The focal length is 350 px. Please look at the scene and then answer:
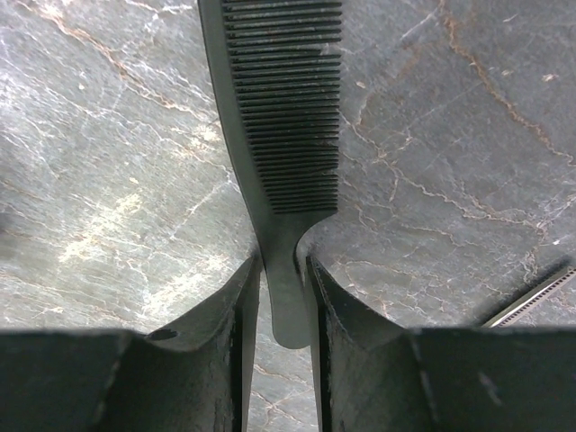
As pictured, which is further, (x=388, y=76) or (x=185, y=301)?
(x=185, y=301)

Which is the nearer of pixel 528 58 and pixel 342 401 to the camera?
pixel 342 401

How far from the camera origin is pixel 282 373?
0.21m

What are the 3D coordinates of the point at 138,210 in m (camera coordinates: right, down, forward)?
(-0.056, -0.003, 0.132)

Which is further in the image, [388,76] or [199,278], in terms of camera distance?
[199,278]

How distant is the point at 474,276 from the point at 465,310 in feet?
0.08

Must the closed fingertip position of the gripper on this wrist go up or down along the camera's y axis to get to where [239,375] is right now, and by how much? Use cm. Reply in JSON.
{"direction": "down", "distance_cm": 2.1}

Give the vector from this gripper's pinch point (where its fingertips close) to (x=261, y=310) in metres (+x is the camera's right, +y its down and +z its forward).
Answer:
(-0.010, 0.025, 0.024)

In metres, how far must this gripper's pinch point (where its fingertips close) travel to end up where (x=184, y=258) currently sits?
0.04

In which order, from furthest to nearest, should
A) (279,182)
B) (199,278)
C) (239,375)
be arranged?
1. (199,278)
2. (279,182)
3. (239,375)

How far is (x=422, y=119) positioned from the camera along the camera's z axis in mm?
109

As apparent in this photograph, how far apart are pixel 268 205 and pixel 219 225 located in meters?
0.02

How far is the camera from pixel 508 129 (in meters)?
0.11

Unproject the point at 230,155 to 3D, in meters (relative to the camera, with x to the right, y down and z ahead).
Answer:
(-0.018, -0.020, 0.116)

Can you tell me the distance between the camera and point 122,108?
107 mm

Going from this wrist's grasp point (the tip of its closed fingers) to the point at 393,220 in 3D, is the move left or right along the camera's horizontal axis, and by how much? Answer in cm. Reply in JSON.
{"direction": "right", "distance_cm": 4.3}

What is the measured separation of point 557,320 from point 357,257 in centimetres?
11.7

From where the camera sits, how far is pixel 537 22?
0.299 feet

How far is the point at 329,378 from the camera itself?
78mm

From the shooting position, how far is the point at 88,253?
0.15 meters

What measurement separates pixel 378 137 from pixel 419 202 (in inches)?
1.29

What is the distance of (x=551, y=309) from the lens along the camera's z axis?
0.17 metres

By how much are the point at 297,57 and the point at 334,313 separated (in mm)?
69

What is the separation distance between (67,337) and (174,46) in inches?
3.36

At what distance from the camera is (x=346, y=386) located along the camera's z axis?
0.06 meters

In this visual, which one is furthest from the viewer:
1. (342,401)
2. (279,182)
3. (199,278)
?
(199,278)

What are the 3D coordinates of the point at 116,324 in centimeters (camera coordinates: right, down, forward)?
(-8.8, 5.6, 18.1)
